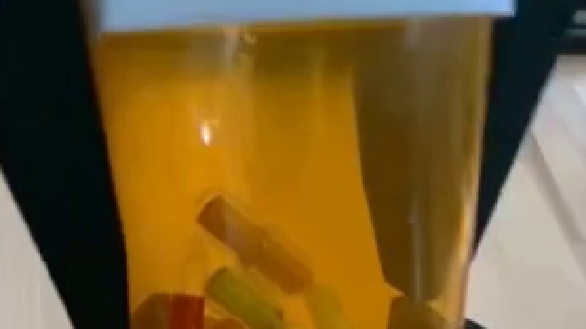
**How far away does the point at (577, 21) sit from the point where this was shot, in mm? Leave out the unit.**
520

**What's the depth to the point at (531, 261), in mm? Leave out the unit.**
373

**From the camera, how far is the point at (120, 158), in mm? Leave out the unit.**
60

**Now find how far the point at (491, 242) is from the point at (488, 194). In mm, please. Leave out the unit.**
313

